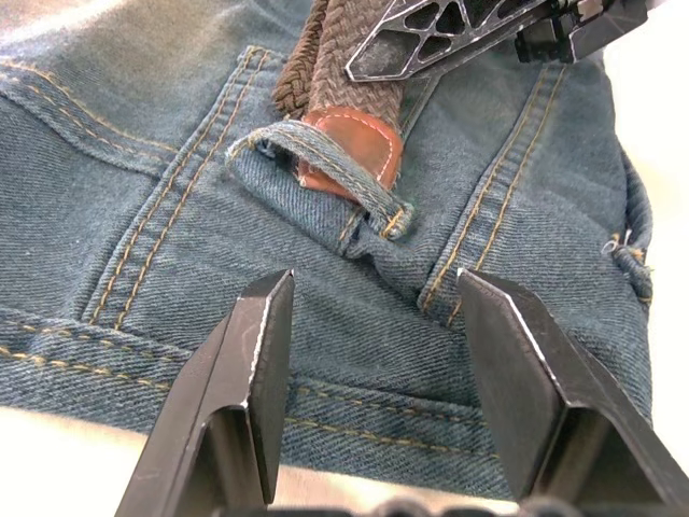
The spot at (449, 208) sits 12 centimeters from the camera.
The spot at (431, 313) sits 11 centimeters from the camera.
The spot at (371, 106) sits 13 centimeters from the camera.
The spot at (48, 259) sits 10 centimeters from the camera.
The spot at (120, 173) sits 12 centimeters from the camera.
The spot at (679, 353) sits 12 centimeters from the camera.
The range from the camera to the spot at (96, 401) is 8 centimeters.
